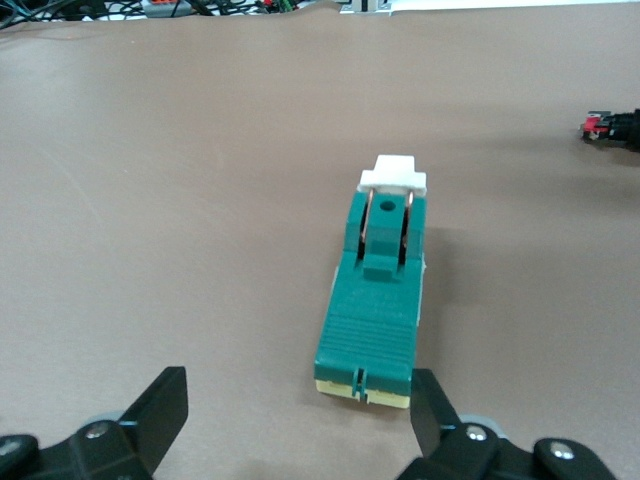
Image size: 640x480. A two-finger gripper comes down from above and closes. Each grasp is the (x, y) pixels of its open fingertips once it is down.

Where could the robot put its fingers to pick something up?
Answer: [[321, 265], [442, 279]]

